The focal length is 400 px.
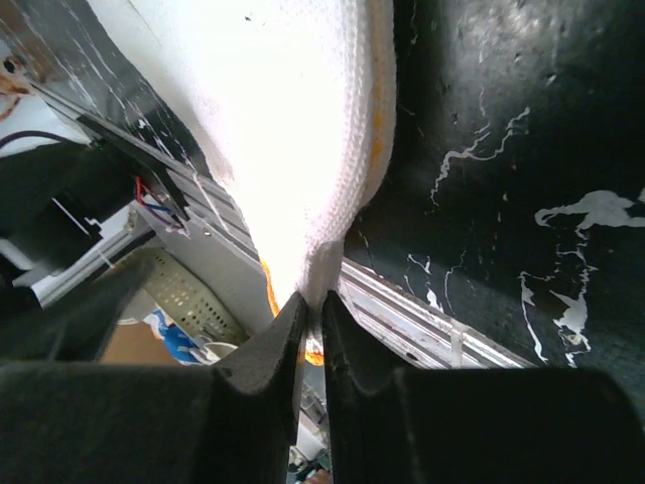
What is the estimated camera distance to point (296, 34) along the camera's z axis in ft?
0.296

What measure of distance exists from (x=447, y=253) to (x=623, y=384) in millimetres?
61

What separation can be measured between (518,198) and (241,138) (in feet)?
0.324

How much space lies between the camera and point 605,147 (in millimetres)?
71

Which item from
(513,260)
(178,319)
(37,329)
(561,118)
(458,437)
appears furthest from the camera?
(178,319)

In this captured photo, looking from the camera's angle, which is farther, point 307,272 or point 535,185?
point 307,272

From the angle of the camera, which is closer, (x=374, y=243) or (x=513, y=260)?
(x=513, y=260)

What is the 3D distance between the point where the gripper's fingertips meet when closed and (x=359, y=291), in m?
0.067

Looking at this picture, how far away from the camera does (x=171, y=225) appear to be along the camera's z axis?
1.596 feet

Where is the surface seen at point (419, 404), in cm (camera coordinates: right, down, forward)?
(0.8, 1.2, 3.1)

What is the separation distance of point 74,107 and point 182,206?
22.0 centimetres

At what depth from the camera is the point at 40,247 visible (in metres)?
0.340

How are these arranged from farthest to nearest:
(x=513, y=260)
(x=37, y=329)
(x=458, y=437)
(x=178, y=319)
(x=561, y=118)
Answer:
(x=178, y=319) > (x=37, y=329) > (x=513, y=260) > (x=561, y=118) > (x=458, y=437)

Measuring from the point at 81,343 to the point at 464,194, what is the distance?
0.173 metres

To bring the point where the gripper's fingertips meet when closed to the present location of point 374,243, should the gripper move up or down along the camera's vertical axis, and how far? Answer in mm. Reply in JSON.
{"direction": "up", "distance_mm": 21}

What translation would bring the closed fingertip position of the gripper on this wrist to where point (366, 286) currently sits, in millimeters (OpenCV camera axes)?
(24, 1, 52)

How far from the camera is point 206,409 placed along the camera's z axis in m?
0.031

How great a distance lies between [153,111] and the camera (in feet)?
0.819

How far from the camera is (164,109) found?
0.757 feet

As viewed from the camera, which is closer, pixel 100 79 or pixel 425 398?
pixel 425 398

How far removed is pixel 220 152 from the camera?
16.9cm

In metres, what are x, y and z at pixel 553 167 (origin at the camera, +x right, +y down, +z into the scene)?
(0.048, -0.016, 0.081)

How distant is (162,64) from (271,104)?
0.250 ft

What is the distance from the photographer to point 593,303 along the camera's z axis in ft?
0.324

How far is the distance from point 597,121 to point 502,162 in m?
0.022

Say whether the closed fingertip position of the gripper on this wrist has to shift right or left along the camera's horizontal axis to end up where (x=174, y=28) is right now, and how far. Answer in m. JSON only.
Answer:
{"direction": "left", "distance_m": 0.050}

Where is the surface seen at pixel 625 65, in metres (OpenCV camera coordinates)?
(0.047, -0.028, 0.060)
